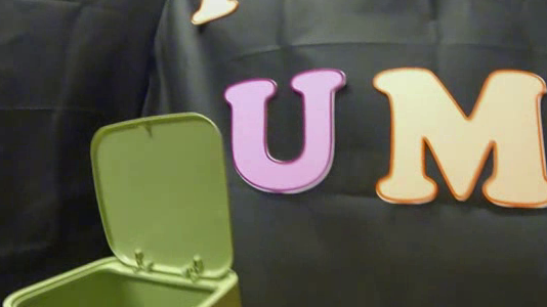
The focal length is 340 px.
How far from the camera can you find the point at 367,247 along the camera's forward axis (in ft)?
2.151

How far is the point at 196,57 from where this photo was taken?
100.0 centimetres

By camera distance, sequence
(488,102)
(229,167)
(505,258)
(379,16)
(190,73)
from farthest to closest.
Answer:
1. (190,73)
2. (229,167)
3. (379,16)
4. (488,102)
5. (505,258)

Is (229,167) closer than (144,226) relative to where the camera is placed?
No

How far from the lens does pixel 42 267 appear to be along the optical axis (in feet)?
2.320

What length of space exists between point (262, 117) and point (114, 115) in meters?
0.461

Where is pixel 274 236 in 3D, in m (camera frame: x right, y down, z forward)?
(0.002, 0.219, 0.769)

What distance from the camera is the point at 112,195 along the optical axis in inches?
14.00

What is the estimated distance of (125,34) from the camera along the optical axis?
965 millimetres

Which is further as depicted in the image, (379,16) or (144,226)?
(379,16)

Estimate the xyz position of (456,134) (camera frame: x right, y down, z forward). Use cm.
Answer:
(35.6, -6.5, 60.7)

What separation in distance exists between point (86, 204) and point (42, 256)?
206 mm

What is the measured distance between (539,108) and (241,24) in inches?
31.03

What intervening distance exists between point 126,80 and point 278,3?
515mm

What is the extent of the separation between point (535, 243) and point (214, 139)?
1.967ft

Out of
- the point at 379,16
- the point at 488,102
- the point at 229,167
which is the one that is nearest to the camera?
the point at 488,102

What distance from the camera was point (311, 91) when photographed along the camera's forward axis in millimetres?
780

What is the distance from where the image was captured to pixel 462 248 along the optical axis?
1.826 feet

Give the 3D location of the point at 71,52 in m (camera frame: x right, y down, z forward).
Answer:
(-0.538, -0.364, 0.780)

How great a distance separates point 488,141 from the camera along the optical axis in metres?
0.571

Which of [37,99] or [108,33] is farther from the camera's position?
[108,33]

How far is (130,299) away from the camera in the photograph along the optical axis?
34.2 centimetres

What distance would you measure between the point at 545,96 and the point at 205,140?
653 millimetres
